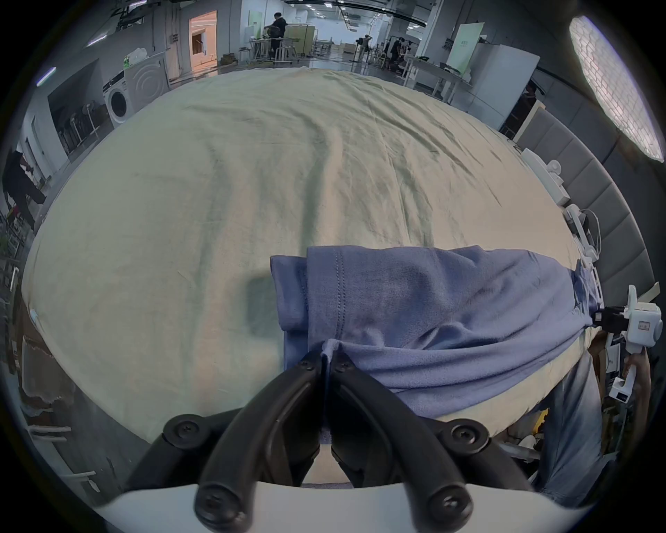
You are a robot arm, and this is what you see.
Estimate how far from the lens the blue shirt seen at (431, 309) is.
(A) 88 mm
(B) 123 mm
(B)
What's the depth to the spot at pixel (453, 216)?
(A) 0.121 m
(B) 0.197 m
(B)
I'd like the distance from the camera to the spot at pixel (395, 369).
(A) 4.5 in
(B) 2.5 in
(A)
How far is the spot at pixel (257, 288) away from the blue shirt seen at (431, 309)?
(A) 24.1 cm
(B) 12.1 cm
(B)
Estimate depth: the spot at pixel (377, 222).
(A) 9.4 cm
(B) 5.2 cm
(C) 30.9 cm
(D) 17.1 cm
(D)
